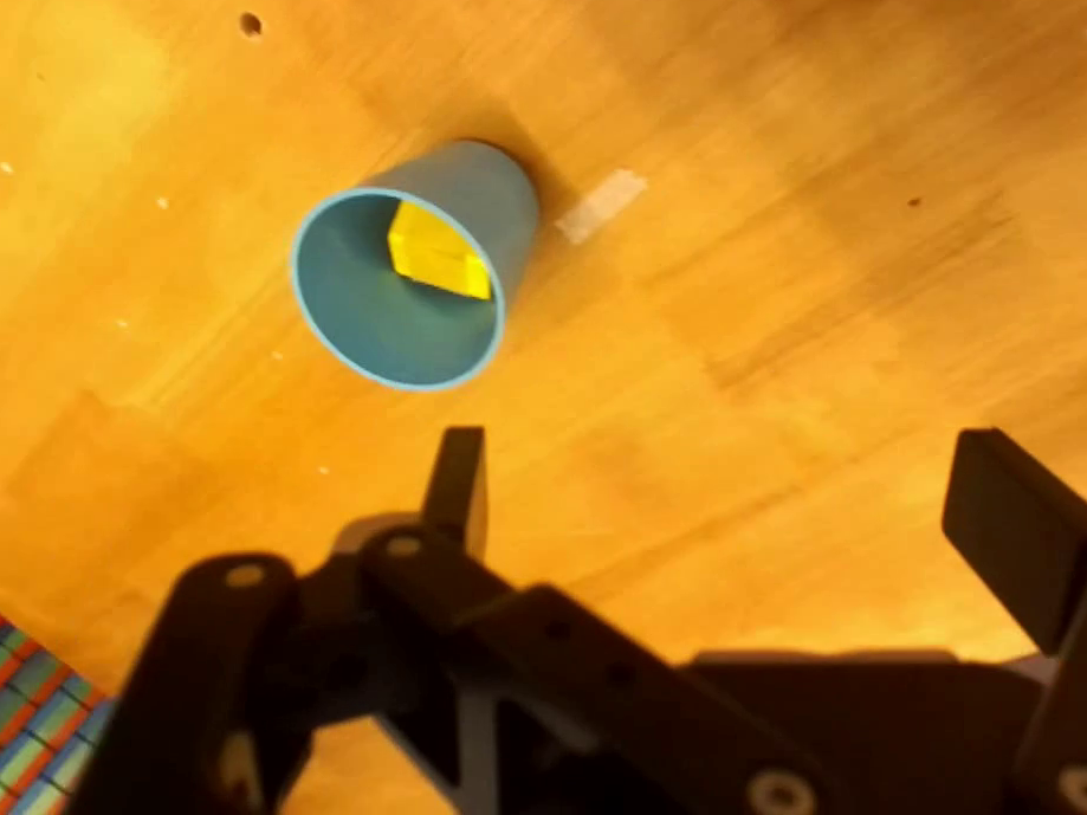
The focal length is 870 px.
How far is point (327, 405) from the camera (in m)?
0.458
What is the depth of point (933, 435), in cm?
38.0
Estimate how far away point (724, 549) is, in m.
0.445
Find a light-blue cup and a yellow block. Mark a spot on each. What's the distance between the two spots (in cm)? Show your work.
Light-blue cup: pixel (416, 334), depth: about 35.1 cm
Yellow block: pixel (432, 254), depth: about 35.0 cm
Offset in the image plane: about 3.3 cm
Depth offset = 35.1 - 35.0 = 0.1 cm
Total distance = sqrt(offset in the image plane^2 + depth offset^2) = sqrt(3.3^2 + 0.1^2) = 3.3 cm
